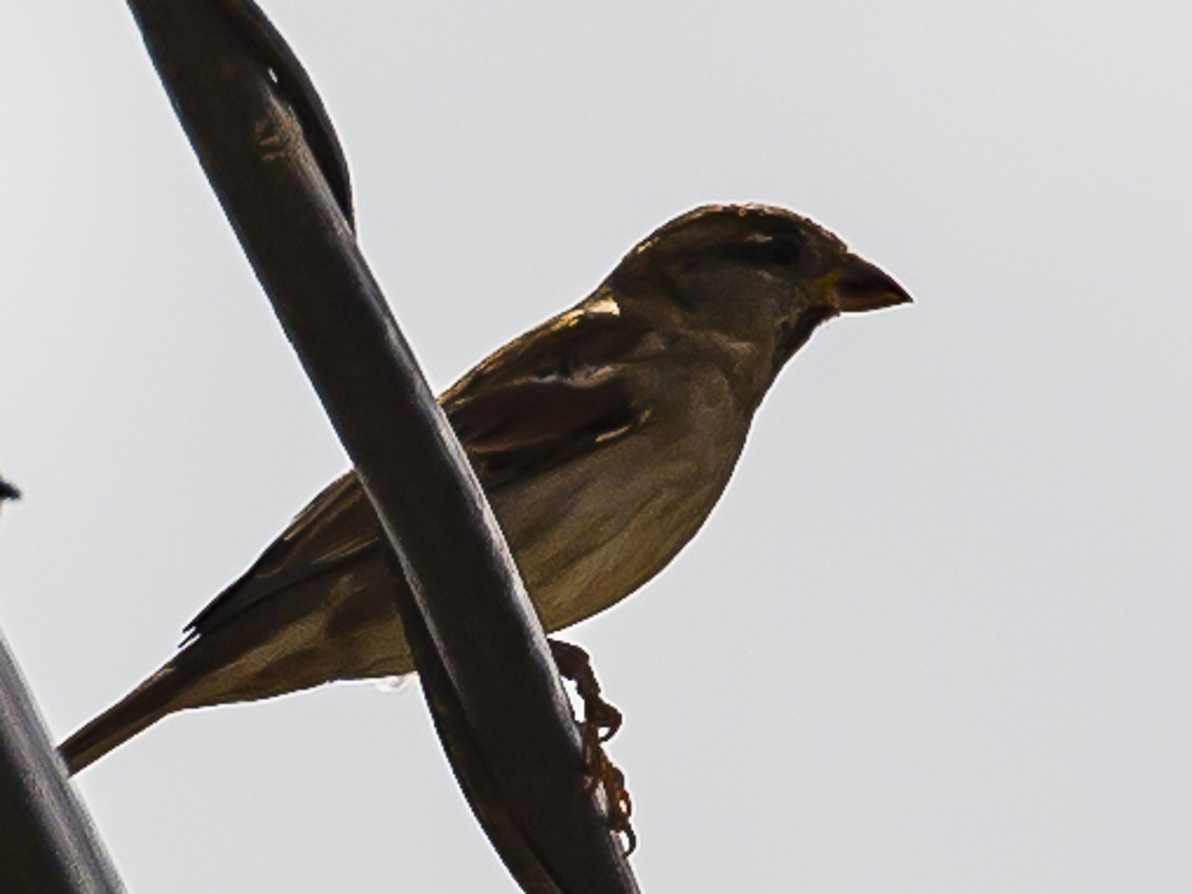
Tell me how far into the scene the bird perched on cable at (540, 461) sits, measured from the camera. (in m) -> About 0.421 metres
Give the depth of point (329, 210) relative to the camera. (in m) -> About 0.247 metres
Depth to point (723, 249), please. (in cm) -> About 47.1 centimetres
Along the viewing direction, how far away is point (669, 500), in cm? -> About 41.9 centimetres
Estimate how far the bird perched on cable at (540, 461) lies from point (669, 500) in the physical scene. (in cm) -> About 1.8 centimetres
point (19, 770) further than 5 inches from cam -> Yes
